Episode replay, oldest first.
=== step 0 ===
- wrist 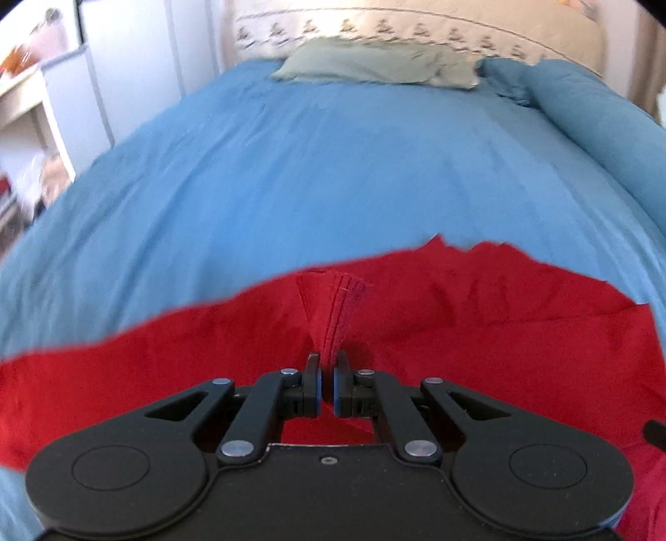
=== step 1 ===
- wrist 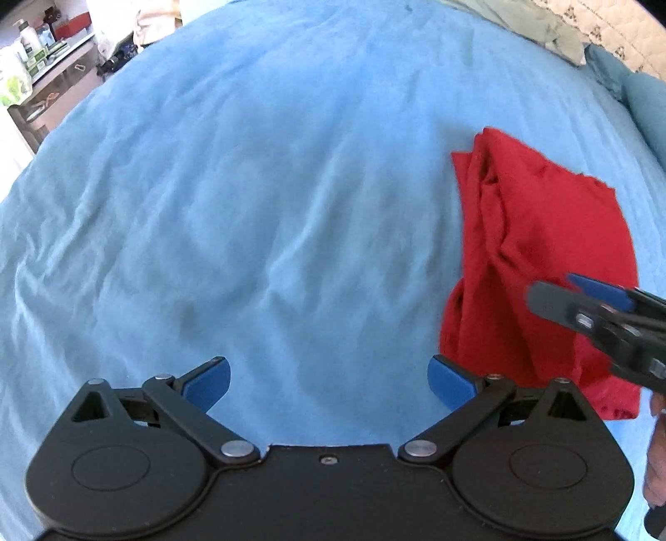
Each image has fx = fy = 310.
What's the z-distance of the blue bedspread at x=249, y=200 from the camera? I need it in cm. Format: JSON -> {"result_cm": 21}
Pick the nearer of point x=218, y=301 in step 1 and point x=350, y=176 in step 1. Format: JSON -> {"result": "point x=218, y=301 in step 1"}
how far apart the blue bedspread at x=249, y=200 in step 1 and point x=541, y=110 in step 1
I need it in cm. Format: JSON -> {"result_cm": 49}
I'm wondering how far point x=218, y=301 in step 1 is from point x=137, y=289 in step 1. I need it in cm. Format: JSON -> {"result_cm": 6}
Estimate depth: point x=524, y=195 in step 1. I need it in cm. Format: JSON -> {"result_cm": 21}
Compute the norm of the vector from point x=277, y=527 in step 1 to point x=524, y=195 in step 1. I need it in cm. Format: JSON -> {"result_cm": 27}
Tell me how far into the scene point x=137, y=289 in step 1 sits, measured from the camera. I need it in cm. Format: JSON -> {"result_cm": 17}
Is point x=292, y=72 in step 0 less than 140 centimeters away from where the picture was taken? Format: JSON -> {"result": true}
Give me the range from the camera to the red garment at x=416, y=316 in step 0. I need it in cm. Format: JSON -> {"result_cm": 24}
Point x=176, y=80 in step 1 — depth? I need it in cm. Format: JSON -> {"result_cm": 26}
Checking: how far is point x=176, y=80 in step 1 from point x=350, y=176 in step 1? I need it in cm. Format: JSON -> {"result_cm": 24}
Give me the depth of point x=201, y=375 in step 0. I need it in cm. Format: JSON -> {"result_cm": 21}
